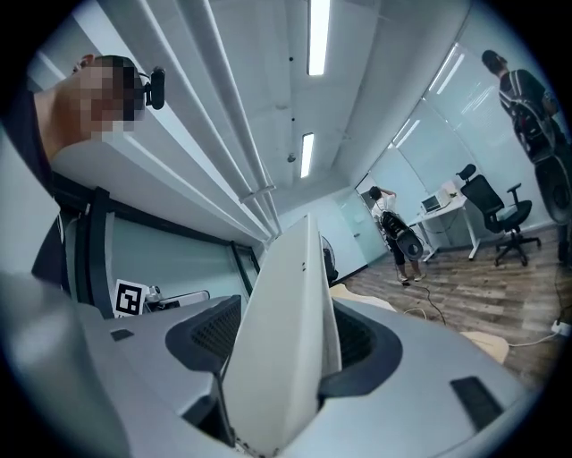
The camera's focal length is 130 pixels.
**Is the spot at (x=374, y=288) nearer the camera than the spot at (x=310, y=203), or is it the reverse?
[A] the spot at (x=374, y=288) [B] the spot at (x=310, y=203)**
A

**Compute the depth of the spot at (x=402, y=226) in camera coordinates.
[A] 42 cm [B] 22 cm [C] 81 cm [D] 154 cm**
D

**Camera-to-spot at (x=331, y=210) range?
[A] 3597 cm [B] 368 cm [C] 786 cm [D] 1682 cm**
B

